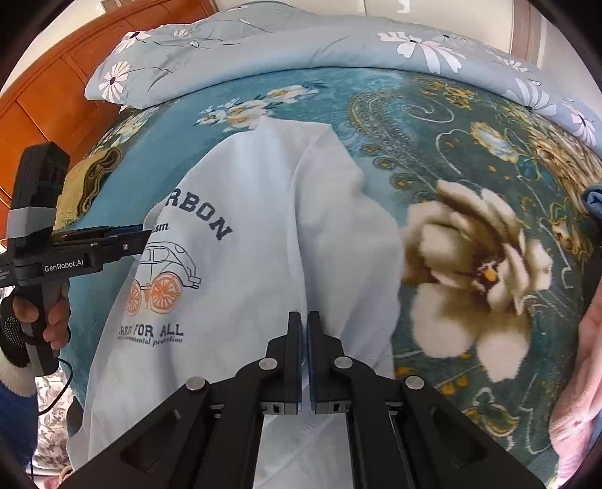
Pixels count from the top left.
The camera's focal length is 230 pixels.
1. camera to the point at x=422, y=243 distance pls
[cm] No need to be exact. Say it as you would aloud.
fifteen centimetres
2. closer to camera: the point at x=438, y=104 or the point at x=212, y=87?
the point at x=438, y=104
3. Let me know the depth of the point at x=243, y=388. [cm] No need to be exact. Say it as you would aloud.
six centimetres
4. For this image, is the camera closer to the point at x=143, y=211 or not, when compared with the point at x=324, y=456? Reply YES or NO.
NO
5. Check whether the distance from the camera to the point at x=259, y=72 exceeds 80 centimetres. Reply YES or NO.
NO
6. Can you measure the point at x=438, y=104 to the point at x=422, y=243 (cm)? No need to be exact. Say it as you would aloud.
twenty-six centimetres
